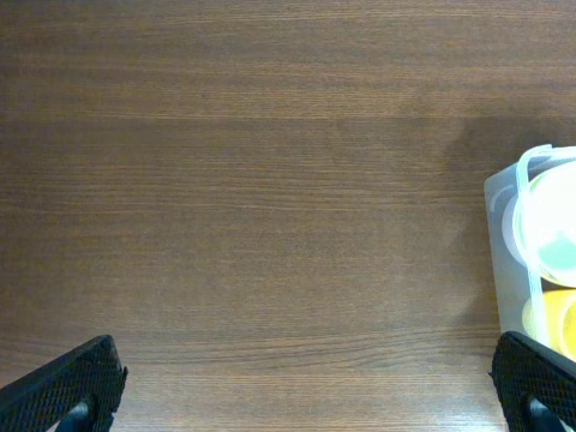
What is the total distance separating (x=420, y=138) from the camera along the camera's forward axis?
1.417 feet

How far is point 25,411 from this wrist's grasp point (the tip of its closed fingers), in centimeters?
5.6

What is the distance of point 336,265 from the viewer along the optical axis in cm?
42.4

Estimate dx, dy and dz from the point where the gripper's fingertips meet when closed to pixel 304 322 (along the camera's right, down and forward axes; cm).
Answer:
(1.3, 8.1, 32.6)

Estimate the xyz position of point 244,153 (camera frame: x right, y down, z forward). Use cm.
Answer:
(-4.8, -7.1, 44.2)

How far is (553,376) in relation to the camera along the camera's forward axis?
70 mm

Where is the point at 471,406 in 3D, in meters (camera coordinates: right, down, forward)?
(0.196, 0.204, 0.402)

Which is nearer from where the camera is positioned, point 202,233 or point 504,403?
point 504,403

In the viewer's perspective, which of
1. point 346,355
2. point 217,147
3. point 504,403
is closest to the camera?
point 504,403

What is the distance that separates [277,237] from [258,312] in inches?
3.32

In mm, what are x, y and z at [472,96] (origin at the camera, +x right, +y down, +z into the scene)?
(211, -137, 432)

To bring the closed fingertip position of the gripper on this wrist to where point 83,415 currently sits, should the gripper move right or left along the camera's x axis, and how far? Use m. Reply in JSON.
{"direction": "left", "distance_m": 0.048}

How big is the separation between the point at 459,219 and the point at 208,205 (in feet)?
0.915

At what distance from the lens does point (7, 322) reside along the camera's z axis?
0.441 meters

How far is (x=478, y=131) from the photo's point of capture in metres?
0.428

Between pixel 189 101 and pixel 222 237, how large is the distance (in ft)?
0.525

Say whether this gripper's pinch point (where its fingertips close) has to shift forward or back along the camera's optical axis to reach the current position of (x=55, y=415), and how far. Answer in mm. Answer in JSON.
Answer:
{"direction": "back", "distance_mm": 21}

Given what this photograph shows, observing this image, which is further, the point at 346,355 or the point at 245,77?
the point at 245,77

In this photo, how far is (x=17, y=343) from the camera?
17.26 inches

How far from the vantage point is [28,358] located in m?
0.436

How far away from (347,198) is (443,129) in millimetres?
136

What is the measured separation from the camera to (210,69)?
454 mm

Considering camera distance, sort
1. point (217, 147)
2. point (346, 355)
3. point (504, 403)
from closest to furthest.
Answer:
point (504, 403)
point (346, 355)
point (217, 147)

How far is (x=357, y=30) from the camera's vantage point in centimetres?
44.8

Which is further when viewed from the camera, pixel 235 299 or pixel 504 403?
pixel 235 299

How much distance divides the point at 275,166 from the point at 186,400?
0.270 m

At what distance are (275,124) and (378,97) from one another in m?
0.121
